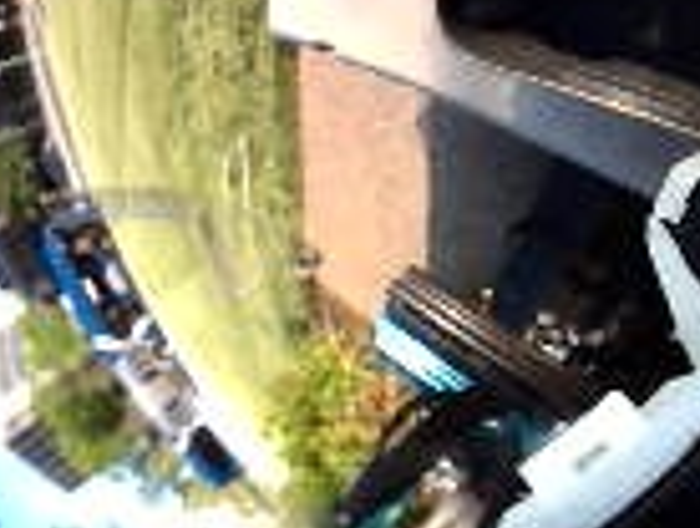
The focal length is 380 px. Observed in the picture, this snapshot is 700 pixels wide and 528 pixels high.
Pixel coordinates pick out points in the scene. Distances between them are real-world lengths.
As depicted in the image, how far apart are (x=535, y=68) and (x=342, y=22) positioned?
367 mm

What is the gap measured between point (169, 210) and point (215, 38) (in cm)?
94.4

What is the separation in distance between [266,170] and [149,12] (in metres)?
1.585

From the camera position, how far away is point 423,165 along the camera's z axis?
4.095 feet

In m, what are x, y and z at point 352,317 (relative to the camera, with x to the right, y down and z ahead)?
(0.011, 0.312, 2.275)

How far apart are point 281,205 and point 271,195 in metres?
0.087

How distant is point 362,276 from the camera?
1945mm

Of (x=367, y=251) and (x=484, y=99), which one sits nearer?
(x=484, y=99)

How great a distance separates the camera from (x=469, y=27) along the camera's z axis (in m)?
0.271

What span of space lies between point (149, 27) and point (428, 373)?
118.52 inches

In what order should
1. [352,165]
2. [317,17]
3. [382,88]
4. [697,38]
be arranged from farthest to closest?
[352,165], [382,88], [317,17], [697,38]

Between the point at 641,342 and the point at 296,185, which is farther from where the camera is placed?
the point at 296,185

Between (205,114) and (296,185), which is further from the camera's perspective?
(205,114)

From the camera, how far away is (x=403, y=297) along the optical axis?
432 mm

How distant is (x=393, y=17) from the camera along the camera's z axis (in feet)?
1.431

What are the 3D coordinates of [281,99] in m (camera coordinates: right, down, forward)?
(-0.320, -0.715, 1.614)

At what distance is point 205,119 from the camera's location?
2.295 meters

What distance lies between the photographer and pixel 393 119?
123.2 centimetres

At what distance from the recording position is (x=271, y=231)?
236.1cm

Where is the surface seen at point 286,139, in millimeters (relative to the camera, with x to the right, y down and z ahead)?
(-308, -571, 1758)

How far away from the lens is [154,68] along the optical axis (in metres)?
2.583

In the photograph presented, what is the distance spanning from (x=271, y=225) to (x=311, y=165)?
703 mm

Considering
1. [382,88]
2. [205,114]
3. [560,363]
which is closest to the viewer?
[560,363]
